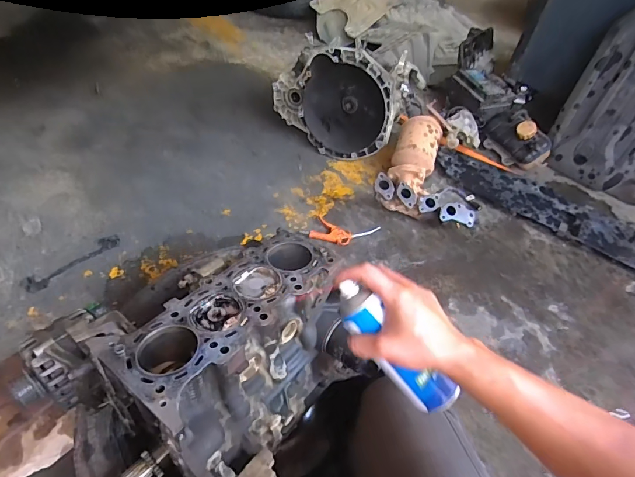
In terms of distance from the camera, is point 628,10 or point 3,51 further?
point 3,51

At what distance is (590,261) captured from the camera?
1188 mm

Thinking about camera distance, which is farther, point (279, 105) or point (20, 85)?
point (20, 85)

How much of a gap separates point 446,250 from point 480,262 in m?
0.10

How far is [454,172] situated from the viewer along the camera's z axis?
1.37 metres

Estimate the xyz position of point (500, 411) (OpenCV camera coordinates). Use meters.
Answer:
(0.176, 0.166, 0.368)

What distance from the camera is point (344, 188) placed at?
130.6 centimetres

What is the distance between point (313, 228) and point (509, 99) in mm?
977

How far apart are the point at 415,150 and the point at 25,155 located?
1.29 m

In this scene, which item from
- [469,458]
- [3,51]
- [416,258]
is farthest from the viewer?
[3,51]

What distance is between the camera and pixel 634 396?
91.7 cm

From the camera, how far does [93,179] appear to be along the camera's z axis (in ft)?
4.00

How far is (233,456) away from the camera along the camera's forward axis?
556 mm

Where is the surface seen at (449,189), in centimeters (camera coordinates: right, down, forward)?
(46.0, -17.0, 133.7)

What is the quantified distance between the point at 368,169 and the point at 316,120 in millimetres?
262

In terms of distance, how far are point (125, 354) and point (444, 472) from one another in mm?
431

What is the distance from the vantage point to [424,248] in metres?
1.15

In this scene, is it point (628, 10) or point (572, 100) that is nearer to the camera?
point (628, 10)

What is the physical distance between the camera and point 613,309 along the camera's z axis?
1.08 meters

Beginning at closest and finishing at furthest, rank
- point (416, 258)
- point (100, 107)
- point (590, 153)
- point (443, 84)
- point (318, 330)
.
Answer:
point (318, 330) → point (416, 258) → point (590, 153) → point (100, 107) → point (443, 84)

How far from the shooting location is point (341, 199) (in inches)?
49.79

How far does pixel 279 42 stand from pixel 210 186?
116.1 cm

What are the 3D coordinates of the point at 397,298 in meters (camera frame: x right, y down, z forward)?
(0.085, 0.064, 0.406)
